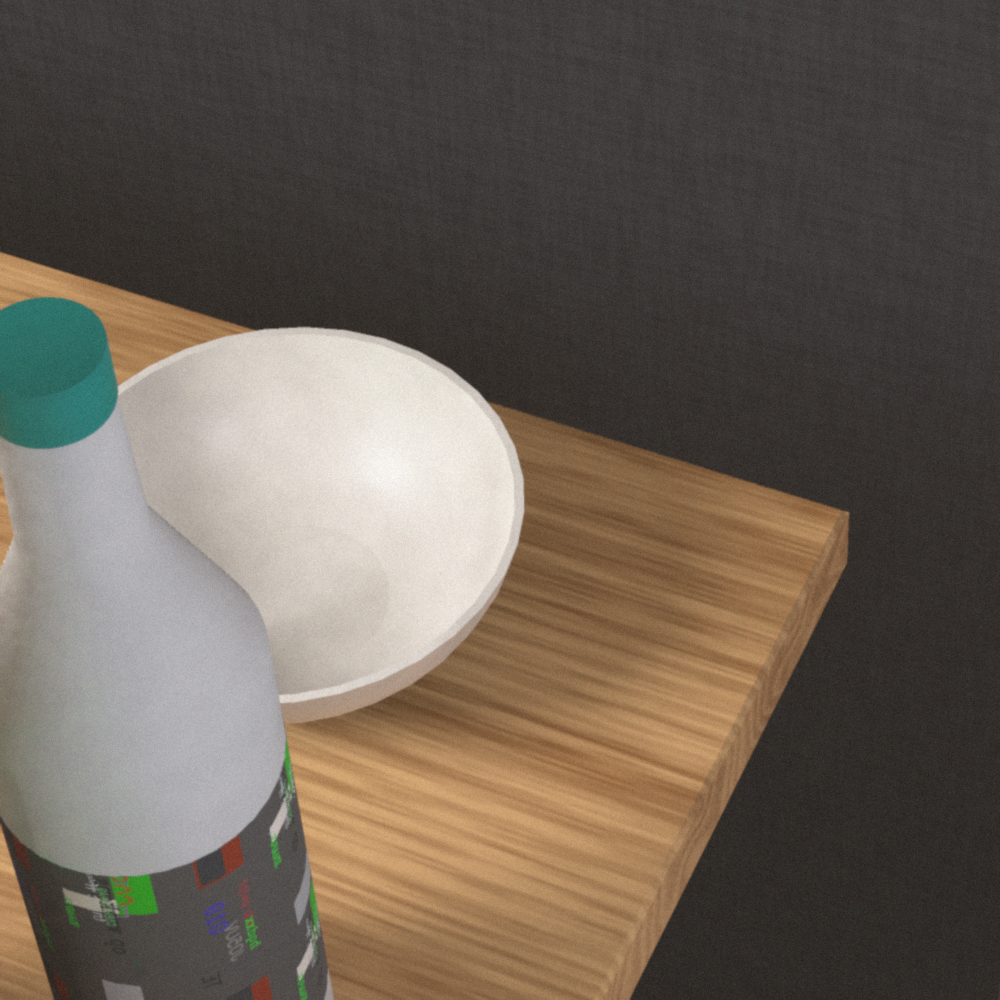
Q: What is the direct line distance between the bowl located at x=333, y=499 and the bottle located at x=134, y=712? Report lengths in inches.
A: 12.1
Q: Estimate how far from the lens the bottle located at x=134, y=712 is. Report lengths in inches.
A: 30.2
Q: How far away does the bowl located at x=333, y=499 sit from the point where this was shot? Report lengths in inches.
A: 42.0
